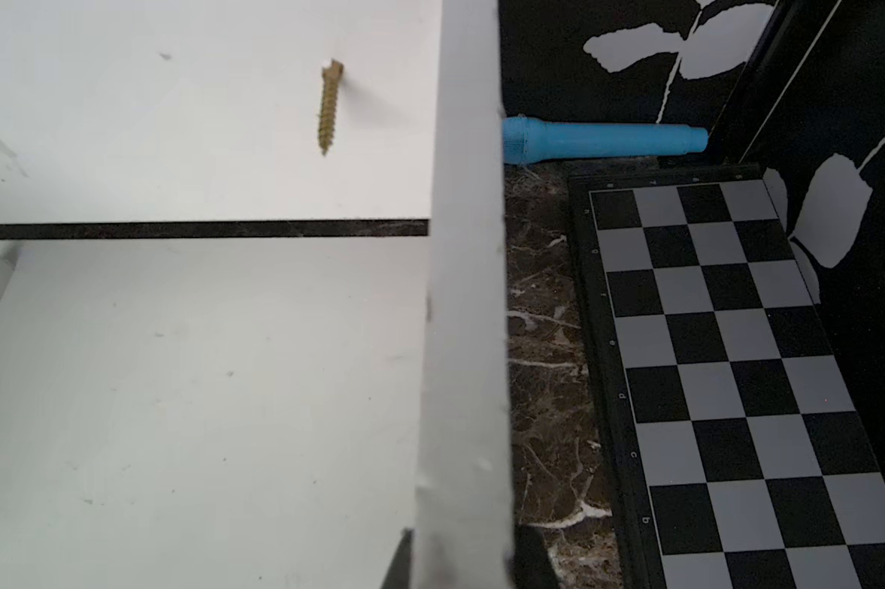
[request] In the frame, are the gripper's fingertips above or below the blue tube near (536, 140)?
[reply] In the frame, the gripper's fingertips are below the blue tube near (536, 140).
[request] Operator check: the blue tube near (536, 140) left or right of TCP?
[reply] It's right for the blue tube near (536, 140).
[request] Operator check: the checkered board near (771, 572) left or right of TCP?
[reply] It's right for the checkered board near (771, 572).
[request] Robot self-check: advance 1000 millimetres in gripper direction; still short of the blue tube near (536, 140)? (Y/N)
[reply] N.
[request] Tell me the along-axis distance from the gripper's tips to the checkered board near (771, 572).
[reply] It's 14.4 centimetres.
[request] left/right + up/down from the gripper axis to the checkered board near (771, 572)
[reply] It's 19.2 centimetres to the right and 22.4 centimetres down in the gripper's frame.
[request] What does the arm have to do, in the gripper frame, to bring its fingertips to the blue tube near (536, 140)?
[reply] The TCP reaches the blue tube near (536, 140) after a tool-frame translation of 6.7 centimetres to the right, 4.2 centimetres down and 44.2 centimetres forward.
